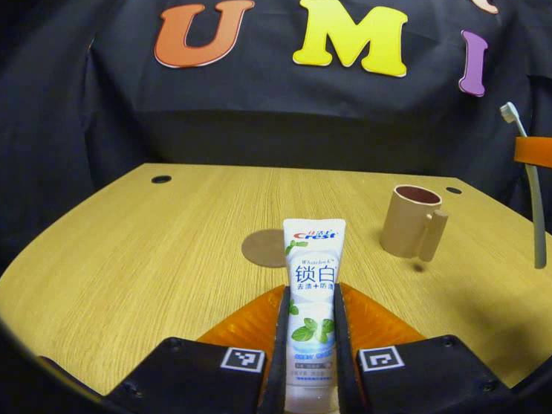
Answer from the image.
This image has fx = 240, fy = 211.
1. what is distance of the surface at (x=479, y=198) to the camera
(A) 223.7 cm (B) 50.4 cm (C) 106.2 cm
B
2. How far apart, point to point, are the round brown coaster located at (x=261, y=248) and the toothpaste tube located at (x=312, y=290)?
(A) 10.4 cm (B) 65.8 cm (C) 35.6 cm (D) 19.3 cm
D
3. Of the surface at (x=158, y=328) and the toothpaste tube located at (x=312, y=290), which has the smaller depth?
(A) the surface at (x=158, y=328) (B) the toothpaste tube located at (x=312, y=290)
B
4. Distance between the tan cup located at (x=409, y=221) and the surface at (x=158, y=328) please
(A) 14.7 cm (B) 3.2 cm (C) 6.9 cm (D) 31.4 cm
D
